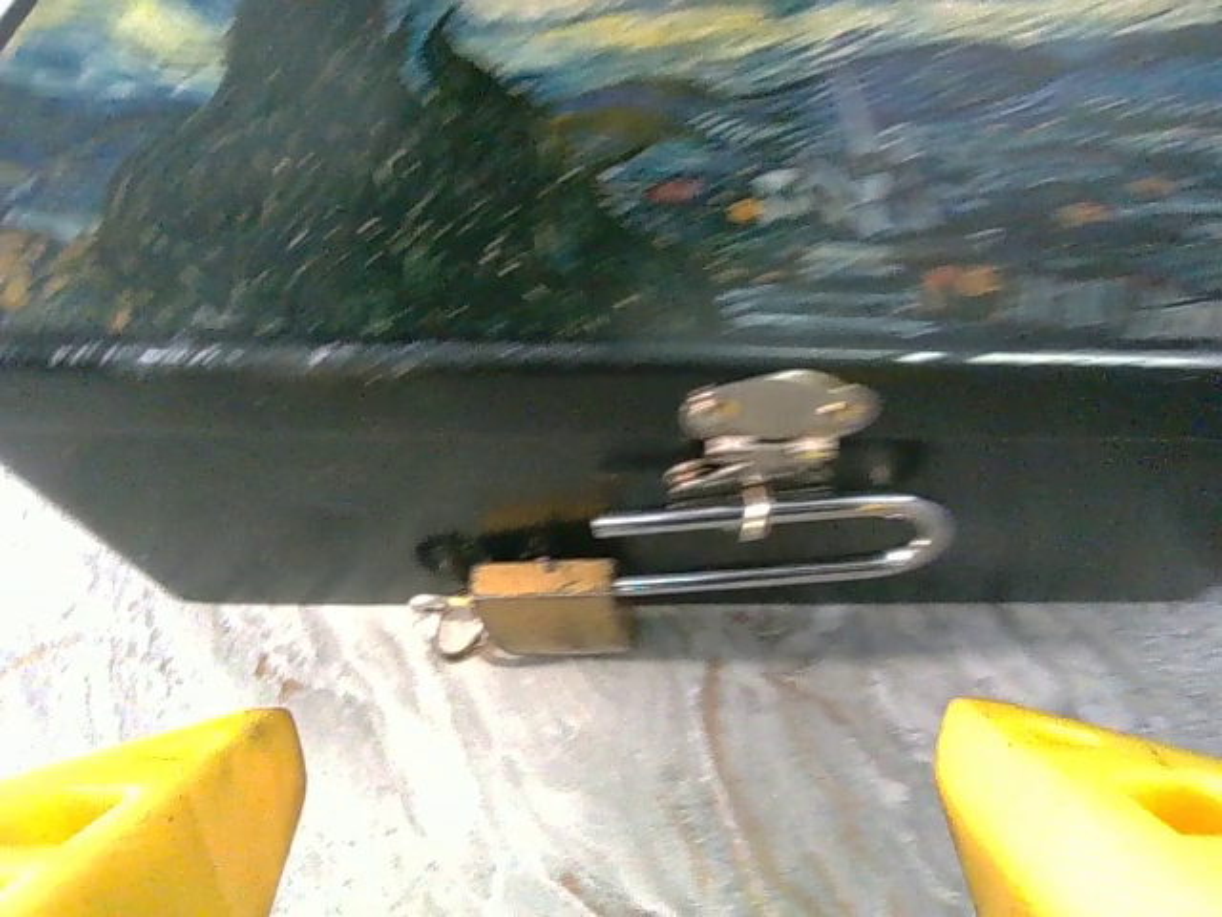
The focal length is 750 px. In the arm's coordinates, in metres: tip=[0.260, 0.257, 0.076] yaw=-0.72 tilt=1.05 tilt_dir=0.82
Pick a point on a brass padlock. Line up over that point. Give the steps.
Brass padlock: pixel (548, 604)
Going straight down, the gripper lands at: (609, 814)
Error right in the image ≈ -0.012 m
Error up in the image ≈ 0.030 m
Image right, in the arm's axes = (cos(yaw), sin(yaw)) = (cos(-0.72), sin(-0.72)) = (0.752, -0.659)
Image up, in the arm's axes = (-sin(yaw), cos(yaw)) = (0.659, 0.752)
Move = error right * image right + error up * image up = -0.012 * (0.752, -0.659) + 0.030 * (0.659, 0.752) = (0.011, 0.030) m
Goal = tip + move = (0.260, 0.257) + (0.011, 0.030) = (0.271, 0.287) m
Length of the move = sqrt(0.011^2 + 0.030^2) = 0.032 m
Lined up before moving (within 0.02 m)? 0.032 >= 0.02, so no
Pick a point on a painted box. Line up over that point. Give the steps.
Painted box: pixel (631, 172)
Going straight down, the gripper lands at: (609, 814)
Error right in the image ≈ 0.000 m
Error up in the image ≈ 0.068 m
Image right, in the arm's axes = (cos(yaw), sin(yaw)) = (cos(-0.72), sin(-0.72)) = (0.752, -0.659)
Image up, in the arm's axes = (-sin(yaw), cos(yaw)) = (0.659, 0.752)
Move = error right * image right + error up * image up = 0.000 * (0.752, -0.659) + 0.068 * (0.659, 0.752) = (0.045, 0.051) m
Goal = tip + move = (0.260, 0.257) + (0.045, 0.051) = (0.305, 0.308) m
Length of the move = sqrt(0.045^2 + 0.051^2) = 0.068 m
Lined up before moving (within 0.02 m)? 0.068 >= 0.02, so no
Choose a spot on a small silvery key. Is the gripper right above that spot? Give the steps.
Small silvery key: pixel (447, 621)
Going straight down, the gripper lands at: (609, 814)
Error right in the image ≈ -0.035 m
Error up in the image ≈ 0.037 m
Image right, in the arm's axes = (cos(yaw), sin(yaw)) = (cos(-0.72), sin(-0.72)) = (0.752, -0.659)
Image up, in the arm's axes = (-sin(yaw), cos(yaw)) = (0.659, 0.752)
Move = error right * image right + error up * image up = -0.035 * (0.752, -0.659) + 0.037 * (0.659, 0.752) = (-0.002, 0.051) m
Goal = tip + move = (0.260, 0.257) + (-0.002, 0.051) = (0.258, 0.308) m
Length of the move = sqrt((-0.002)^2 + 0.051^2) = 0.051 m
Lined up (within 0.02 m)? 0.051 >= 0.02, so no
